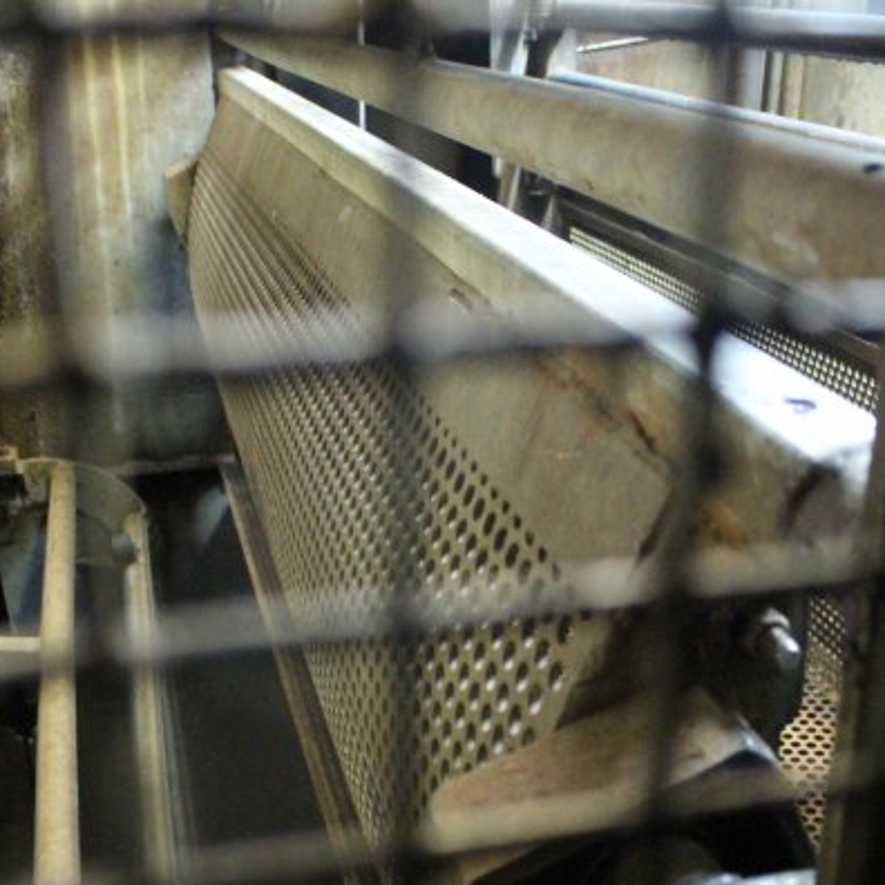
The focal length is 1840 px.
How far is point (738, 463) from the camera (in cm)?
178.4
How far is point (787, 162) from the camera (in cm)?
163.1
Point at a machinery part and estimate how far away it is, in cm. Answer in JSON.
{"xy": [457, 448], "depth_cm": 217.5}
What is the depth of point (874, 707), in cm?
169.9
